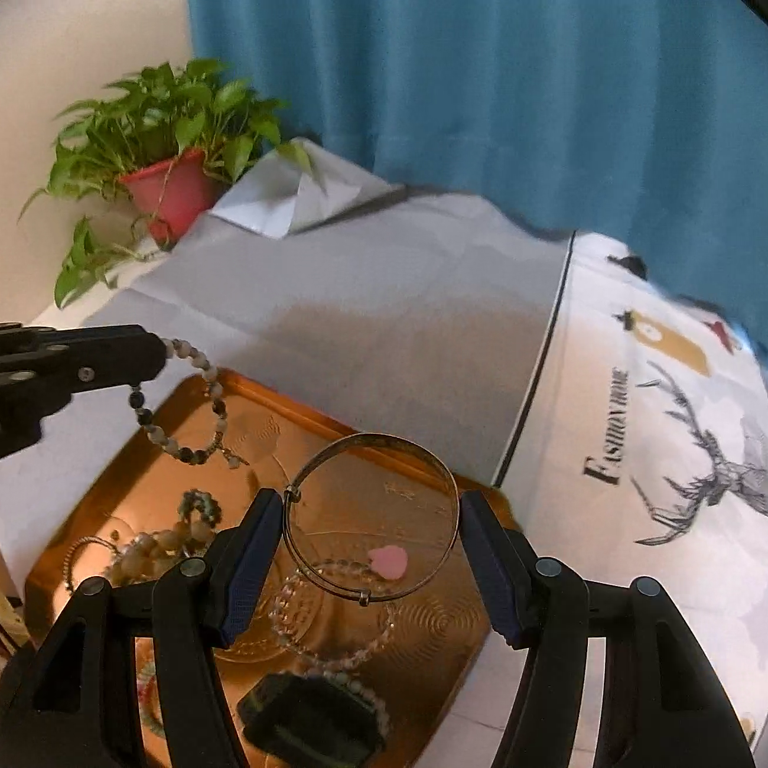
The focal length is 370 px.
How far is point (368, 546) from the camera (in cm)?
18.5
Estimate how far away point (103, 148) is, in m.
0.30
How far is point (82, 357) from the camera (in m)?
0.09
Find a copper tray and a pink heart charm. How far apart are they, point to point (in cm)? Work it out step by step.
Copper tray: at (426, 667), depth: about 13.9 cm
Pink heart charm: at (388, 560), depth: about 17.5 cm
Gap in the image plane: about 4.9 cm
Depth gap = 17.5 - 13.9 = 3.6 cm
Straight-line distance = sqrt(gap in the image plane^2 + depth gap^2) = sqrt(4.9^2 + 3.6^2) = 6.1 cm
